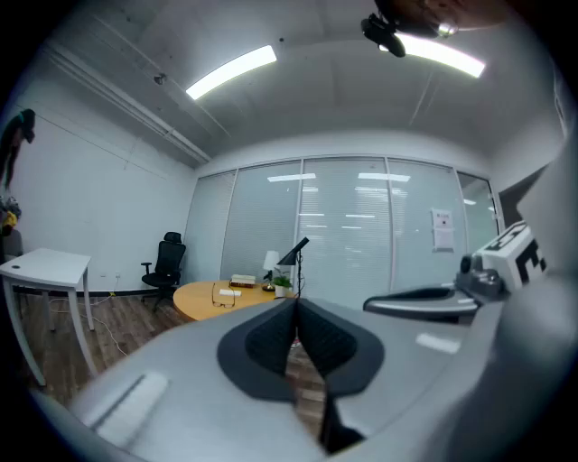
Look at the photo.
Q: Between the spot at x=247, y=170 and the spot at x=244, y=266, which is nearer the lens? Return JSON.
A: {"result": "spot at x=244, y=266"}
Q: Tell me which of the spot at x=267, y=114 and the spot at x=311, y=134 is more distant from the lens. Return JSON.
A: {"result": "spot at x=267, y=114"}
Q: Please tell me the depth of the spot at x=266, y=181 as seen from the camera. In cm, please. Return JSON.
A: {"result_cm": 189}
